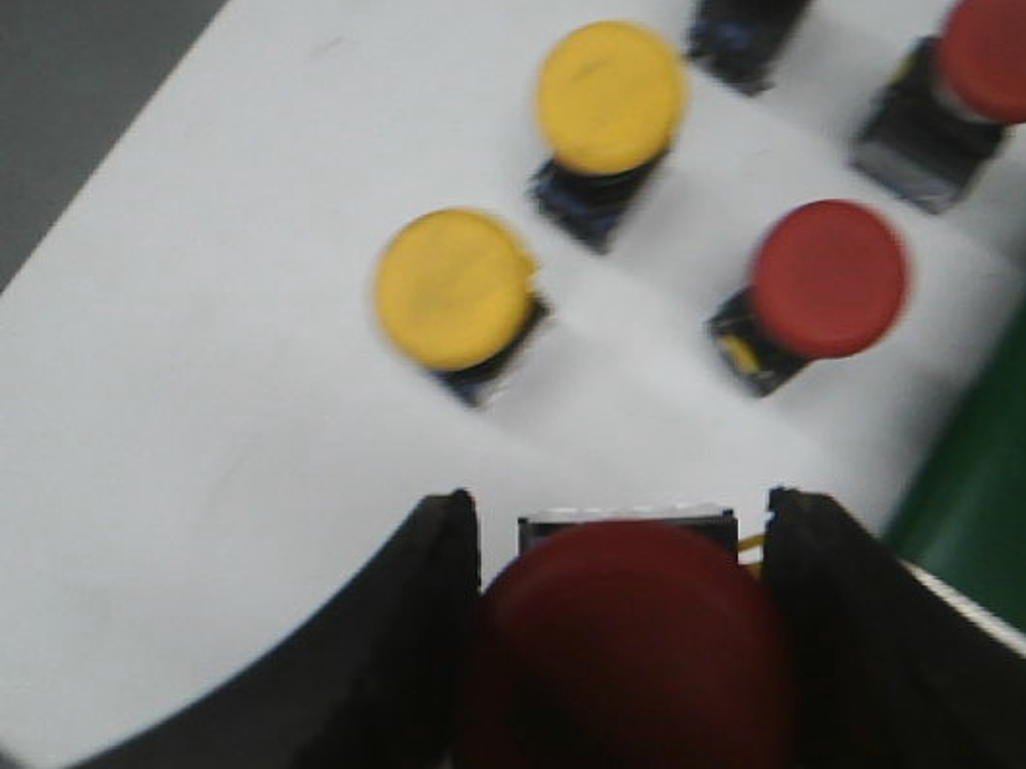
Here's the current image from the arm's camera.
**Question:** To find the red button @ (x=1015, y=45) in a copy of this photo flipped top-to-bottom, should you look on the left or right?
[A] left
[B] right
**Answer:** B

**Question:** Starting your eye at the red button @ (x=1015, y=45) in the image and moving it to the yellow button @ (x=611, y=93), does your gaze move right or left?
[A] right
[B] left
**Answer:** B

